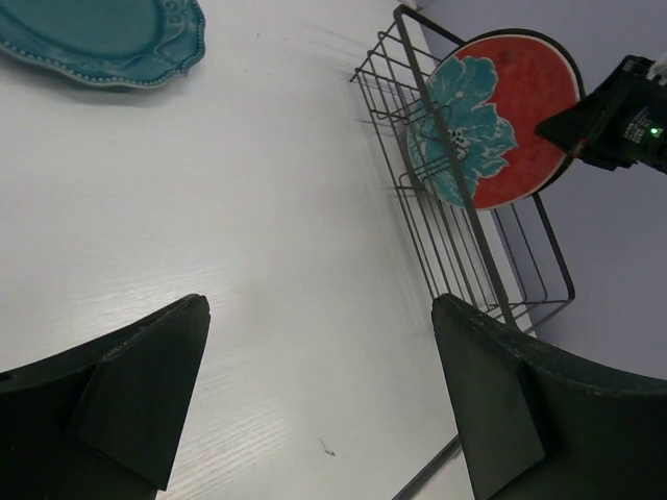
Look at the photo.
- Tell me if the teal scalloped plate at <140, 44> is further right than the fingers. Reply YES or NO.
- NO
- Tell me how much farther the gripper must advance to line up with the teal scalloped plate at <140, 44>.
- The teal scalloped plate at <140, 44> is 0.262 m ahead.
